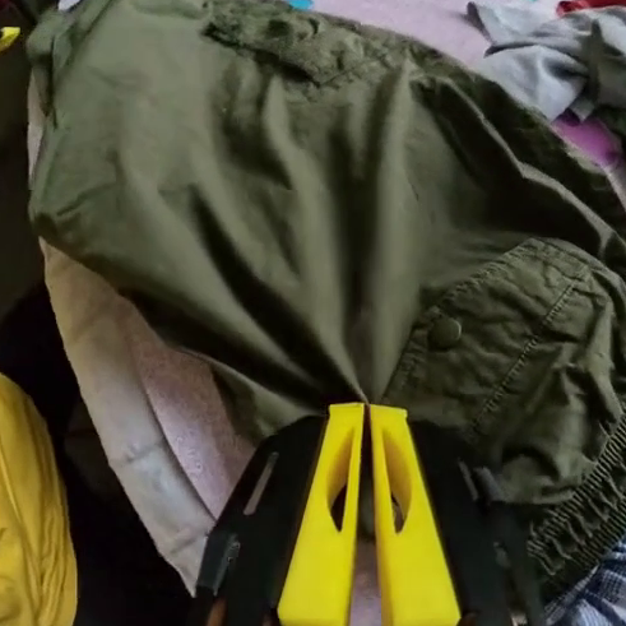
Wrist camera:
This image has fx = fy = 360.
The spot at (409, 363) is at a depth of 193 mm.
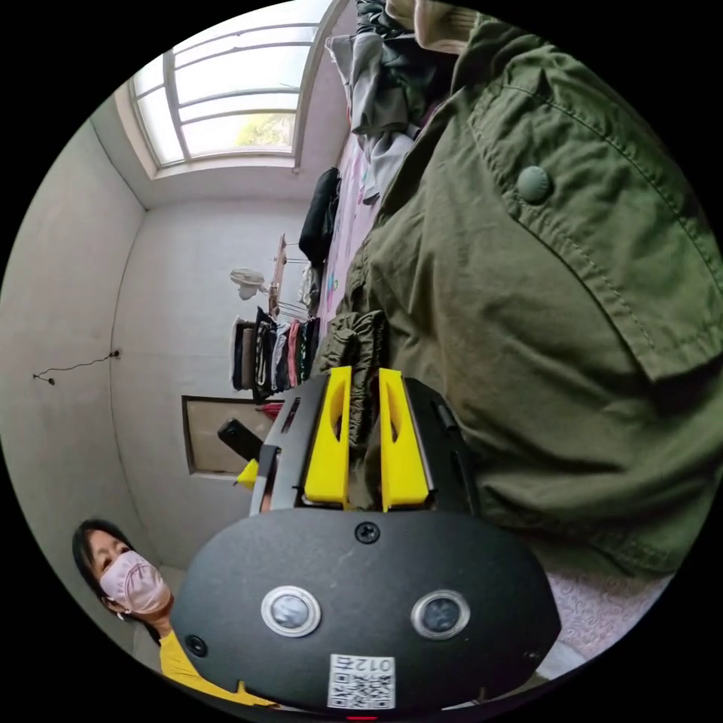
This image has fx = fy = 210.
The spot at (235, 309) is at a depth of 1954 mm.
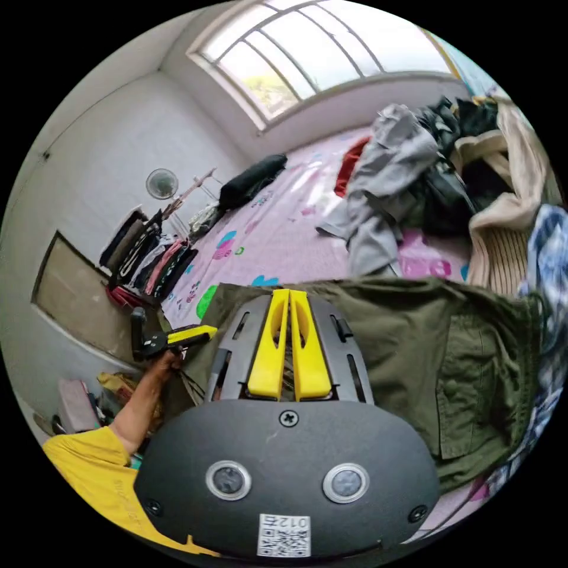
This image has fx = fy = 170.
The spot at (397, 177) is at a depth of 250 mm.
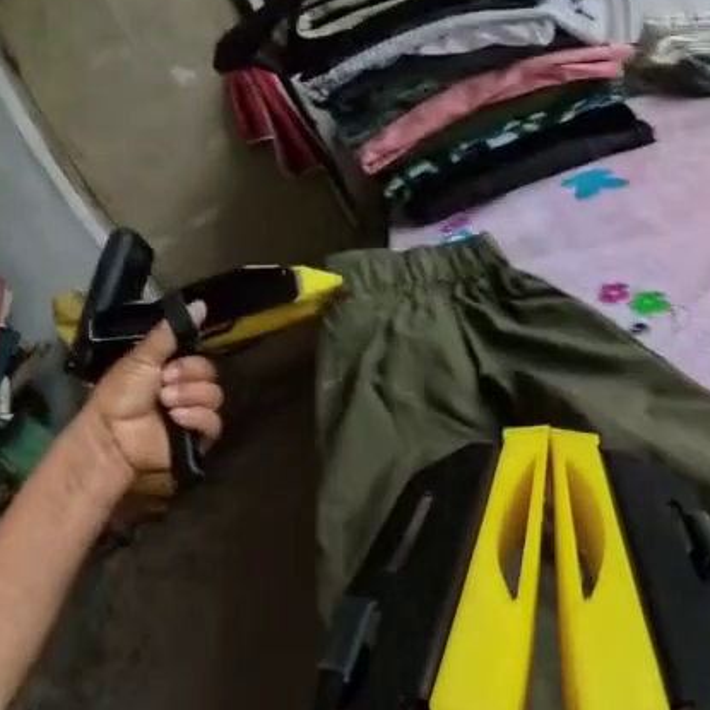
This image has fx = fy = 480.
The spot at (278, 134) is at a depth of 1634 mm.
